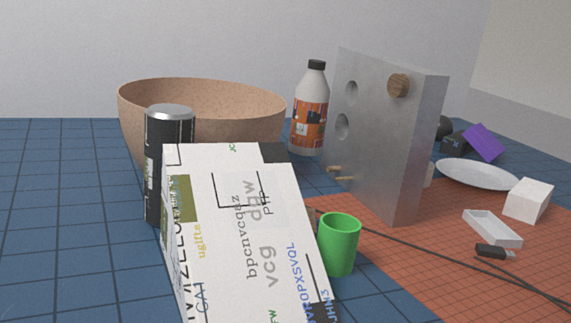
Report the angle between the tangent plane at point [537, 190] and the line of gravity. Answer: 90 degrees
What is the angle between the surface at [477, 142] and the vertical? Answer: 0 degrees
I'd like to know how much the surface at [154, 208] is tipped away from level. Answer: 90 degrees
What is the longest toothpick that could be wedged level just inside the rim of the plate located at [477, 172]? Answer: 13 centimeters
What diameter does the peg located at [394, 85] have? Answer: 3 centimeters
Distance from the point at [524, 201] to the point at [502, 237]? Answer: 9 centimeters
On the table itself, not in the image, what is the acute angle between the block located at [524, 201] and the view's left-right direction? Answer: 51 degrees
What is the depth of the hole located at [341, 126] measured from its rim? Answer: 2 centimeters
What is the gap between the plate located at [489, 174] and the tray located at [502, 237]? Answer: 9 centimeters
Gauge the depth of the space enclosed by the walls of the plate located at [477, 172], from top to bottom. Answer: 1 centimeter
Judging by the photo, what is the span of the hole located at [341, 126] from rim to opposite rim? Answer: 4 centimeters
